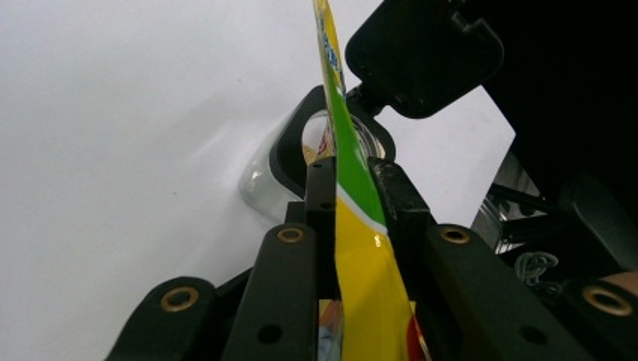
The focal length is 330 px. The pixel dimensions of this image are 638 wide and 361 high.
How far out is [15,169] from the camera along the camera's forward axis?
0.189 m

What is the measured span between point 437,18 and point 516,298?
0.524ft

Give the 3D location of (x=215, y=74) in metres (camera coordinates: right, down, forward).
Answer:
(-0.083, -0.086, 0.264)

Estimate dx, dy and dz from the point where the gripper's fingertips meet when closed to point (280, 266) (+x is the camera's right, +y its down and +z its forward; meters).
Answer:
(-0.018, 0.015, -0.046)

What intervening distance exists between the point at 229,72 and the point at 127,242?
15.1 centimetres

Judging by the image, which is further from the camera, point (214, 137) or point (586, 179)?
point (586, 179)

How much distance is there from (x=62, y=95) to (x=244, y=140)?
120mm

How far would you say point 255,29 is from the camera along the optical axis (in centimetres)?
29.2

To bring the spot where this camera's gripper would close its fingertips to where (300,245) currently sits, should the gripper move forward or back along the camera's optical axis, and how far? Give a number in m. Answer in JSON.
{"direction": "back", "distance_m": 0.039}

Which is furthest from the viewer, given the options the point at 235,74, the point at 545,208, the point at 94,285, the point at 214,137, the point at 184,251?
the point at 545,208

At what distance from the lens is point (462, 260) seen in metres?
0.066

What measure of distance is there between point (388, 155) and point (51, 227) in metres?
0.210

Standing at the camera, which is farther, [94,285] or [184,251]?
[184,251]

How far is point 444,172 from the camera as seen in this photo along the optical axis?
0.367m

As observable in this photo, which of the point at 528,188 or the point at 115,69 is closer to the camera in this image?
the point at 115,69

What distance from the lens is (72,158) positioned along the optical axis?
20.3cm

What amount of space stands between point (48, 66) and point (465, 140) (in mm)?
401

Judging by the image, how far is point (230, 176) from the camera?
25.0cm

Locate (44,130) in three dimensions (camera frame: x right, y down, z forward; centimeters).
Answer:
(-16.9, -3.1, 19.9)

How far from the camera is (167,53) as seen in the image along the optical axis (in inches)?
9.79

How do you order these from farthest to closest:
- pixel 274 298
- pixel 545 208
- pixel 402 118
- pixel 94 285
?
1. pixel 545 208
2. pixel 402 118
3. pixel 94 285
4. pixel 274 298

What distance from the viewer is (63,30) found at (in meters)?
0.218

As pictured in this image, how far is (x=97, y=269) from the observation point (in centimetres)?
19.5

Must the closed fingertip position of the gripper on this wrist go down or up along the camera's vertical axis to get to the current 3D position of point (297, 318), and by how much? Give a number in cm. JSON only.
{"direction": "down", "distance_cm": 2.1}

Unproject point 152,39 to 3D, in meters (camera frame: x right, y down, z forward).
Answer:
(-0.126, -0.107, 0.245)

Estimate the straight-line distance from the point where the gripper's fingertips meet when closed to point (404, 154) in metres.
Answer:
0.247

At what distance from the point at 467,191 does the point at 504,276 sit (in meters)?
0.343
